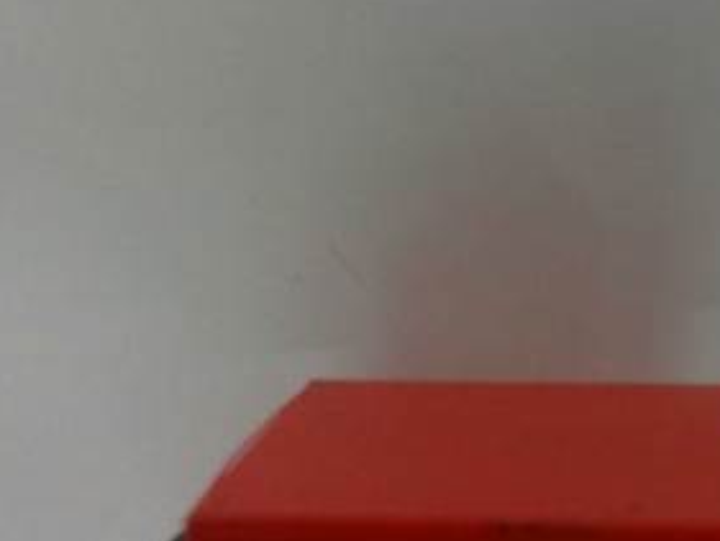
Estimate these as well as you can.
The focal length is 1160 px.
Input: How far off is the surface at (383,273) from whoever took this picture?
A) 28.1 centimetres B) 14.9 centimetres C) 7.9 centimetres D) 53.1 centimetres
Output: B) 14.9 centimetres
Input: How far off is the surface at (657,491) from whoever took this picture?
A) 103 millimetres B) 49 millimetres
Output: A) 103 millimetres
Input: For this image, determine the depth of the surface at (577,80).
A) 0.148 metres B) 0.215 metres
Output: A) 0.148 metres
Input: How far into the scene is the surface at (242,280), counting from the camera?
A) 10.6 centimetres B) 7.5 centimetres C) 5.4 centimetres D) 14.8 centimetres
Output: D) 14.8 centimetres
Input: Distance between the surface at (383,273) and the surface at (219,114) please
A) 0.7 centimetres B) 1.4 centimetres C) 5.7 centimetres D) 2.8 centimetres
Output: D) 2.8 centimetres
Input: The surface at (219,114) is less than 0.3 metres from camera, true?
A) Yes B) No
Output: A) Yes
